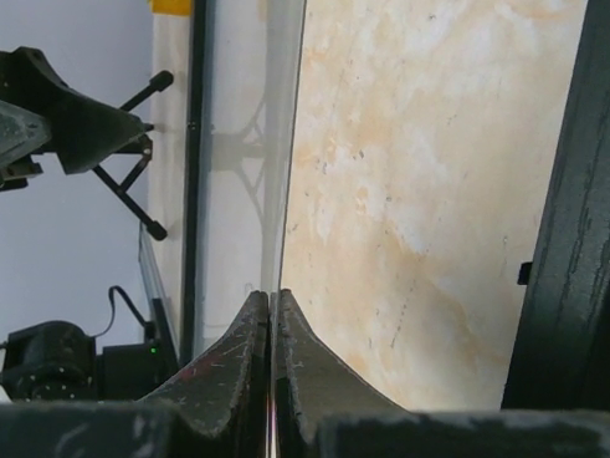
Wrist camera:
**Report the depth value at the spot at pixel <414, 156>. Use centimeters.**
14.7 centimeters.

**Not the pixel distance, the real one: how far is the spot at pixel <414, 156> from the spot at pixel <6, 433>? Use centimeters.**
12.9 centimeters.

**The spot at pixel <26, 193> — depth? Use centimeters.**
73.0 centimeters.

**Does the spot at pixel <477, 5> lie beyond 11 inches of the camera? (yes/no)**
No.

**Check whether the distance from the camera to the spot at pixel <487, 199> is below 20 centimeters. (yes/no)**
Yes.

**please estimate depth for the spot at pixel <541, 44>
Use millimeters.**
106 millimeters.

